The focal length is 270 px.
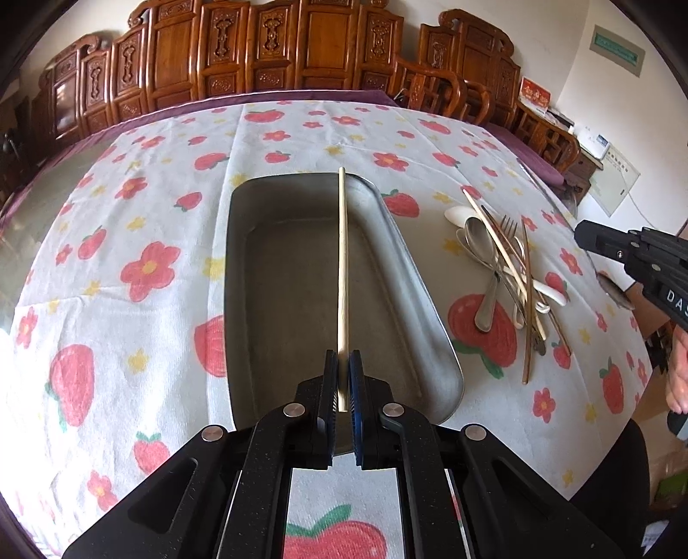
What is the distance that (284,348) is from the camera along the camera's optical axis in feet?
0.597

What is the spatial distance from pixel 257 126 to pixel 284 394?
1.444ft

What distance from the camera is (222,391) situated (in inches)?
6.25

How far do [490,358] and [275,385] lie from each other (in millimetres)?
177

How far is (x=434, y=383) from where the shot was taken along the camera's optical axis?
0.163 meters

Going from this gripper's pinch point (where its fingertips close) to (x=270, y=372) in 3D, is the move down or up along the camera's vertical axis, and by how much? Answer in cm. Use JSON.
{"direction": "down", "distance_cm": 2.0}

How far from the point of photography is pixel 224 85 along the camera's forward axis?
812mm

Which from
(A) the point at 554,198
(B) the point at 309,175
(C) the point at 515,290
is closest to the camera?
(B) the point at 309,175

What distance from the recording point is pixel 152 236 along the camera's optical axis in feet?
0.731

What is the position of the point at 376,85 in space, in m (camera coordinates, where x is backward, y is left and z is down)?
(-0.965, -0.158, -0.985)

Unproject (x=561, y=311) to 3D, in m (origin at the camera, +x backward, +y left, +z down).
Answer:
(-0.245, -0.269, 0.024)

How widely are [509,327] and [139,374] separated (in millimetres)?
327

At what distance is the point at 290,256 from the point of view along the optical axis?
0.746 ft

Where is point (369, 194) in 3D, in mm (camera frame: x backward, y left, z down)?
(-223, -23, -87)

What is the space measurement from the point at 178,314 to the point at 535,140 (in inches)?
66.28

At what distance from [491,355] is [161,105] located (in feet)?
4.755

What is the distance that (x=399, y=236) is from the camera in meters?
0.184

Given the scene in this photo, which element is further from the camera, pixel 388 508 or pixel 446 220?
pixel 446 220

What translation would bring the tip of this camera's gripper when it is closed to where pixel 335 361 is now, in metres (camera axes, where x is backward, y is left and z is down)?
(0.021, 0.003, -0.006)

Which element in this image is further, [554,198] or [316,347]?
[554,198]

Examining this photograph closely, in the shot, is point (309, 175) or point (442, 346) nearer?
point (442, 346)

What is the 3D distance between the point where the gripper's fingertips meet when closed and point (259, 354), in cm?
7.5

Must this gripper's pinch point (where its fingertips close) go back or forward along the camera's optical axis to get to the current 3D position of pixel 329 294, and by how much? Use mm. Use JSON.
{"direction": "forward", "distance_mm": 81}

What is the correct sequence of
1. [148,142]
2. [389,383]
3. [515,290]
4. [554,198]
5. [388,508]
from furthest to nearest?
[554,198] > [148,142] > [515,290] > [389,383] > [388,508]

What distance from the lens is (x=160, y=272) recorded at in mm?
201

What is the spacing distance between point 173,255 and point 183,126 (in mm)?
385

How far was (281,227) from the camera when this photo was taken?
0.245 meters
